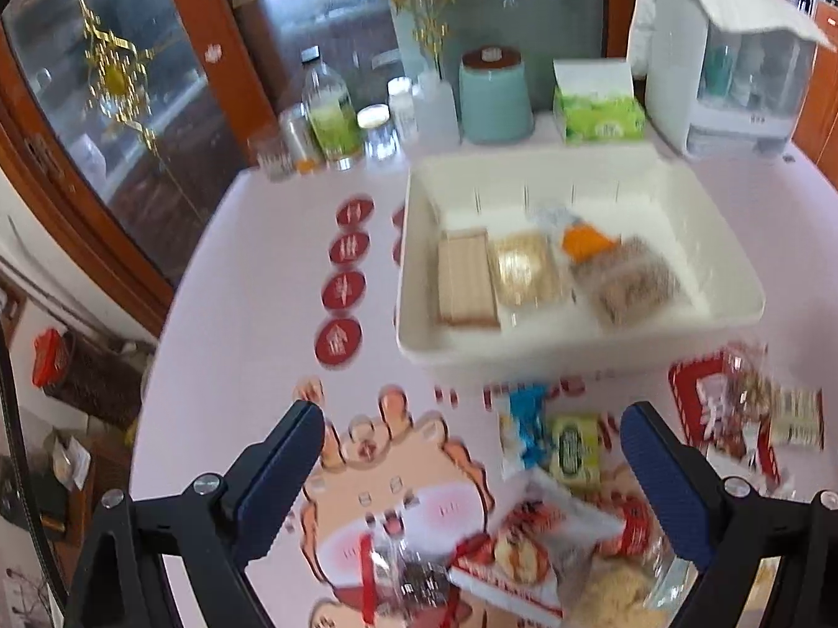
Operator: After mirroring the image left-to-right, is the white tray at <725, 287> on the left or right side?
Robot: left
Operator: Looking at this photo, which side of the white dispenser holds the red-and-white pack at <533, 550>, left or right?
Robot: left
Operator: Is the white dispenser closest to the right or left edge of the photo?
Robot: right
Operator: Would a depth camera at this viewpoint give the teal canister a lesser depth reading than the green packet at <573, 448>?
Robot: no
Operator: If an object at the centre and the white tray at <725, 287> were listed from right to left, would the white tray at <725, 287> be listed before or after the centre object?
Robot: before
